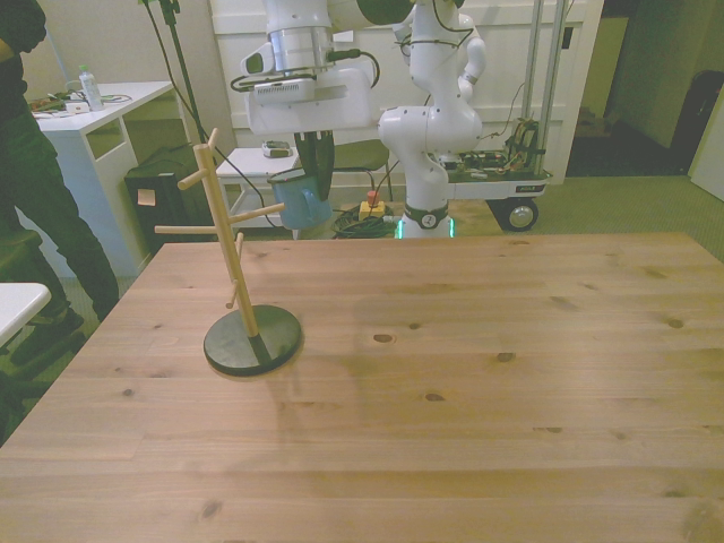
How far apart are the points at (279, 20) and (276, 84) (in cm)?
8.0
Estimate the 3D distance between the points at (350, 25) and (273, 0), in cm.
12.1
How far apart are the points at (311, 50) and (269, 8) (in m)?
0.073
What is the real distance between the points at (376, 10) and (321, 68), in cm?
10.4
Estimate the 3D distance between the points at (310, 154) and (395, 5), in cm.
22.2
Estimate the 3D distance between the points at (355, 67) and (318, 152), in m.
0.127
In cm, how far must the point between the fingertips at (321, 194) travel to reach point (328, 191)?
1.1
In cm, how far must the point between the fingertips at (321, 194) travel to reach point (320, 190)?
1.5
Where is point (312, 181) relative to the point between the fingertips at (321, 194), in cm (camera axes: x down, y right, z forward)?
-1.6, -1.2, -1.5
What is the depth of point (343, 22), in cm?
61.0
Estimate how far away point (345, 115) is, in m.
0.581
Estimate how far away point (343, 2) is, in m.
0.583
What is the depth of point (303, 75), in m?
0.575
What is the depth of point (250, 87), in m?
0.618
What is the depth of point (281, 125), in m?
0.628
